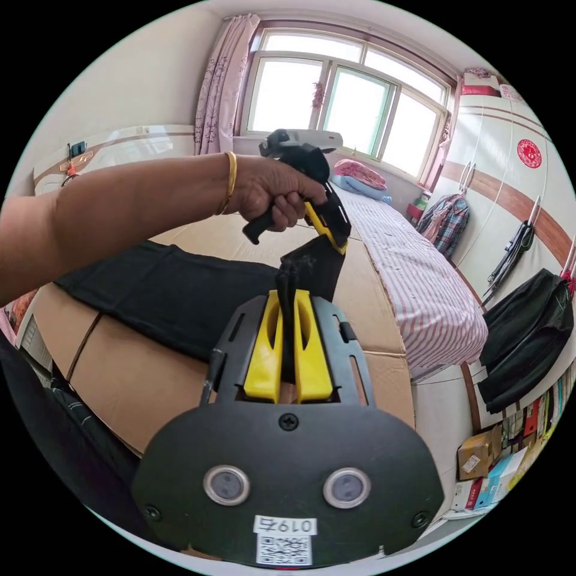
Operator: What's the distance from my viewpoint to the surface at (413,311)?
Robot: 50.7 centimeters
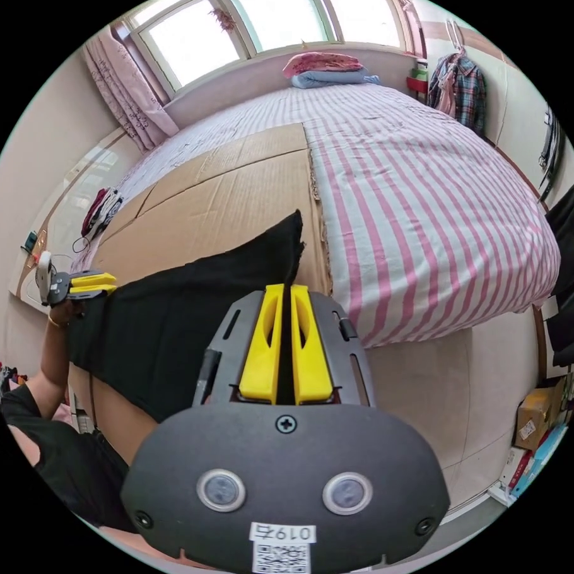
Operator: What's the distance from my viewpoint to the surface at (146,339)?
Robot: 28.1 centimeters
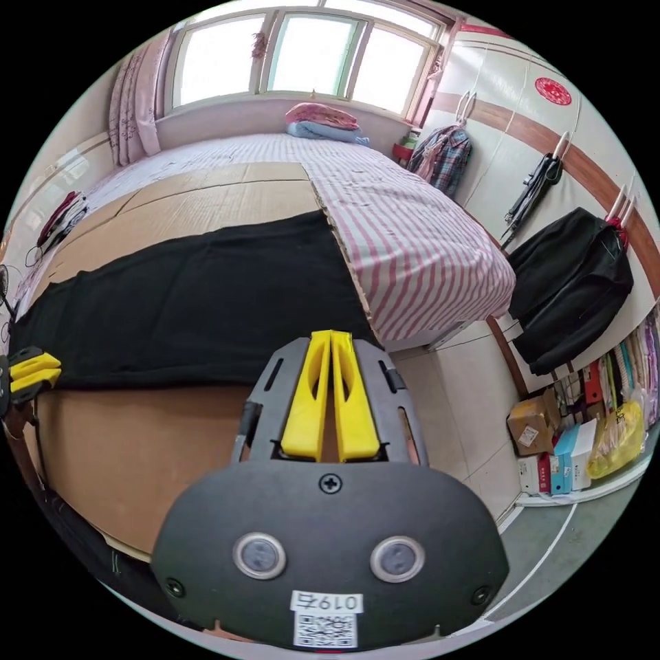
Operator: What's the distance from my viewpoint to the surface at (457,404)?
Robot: 106.5 centimeters
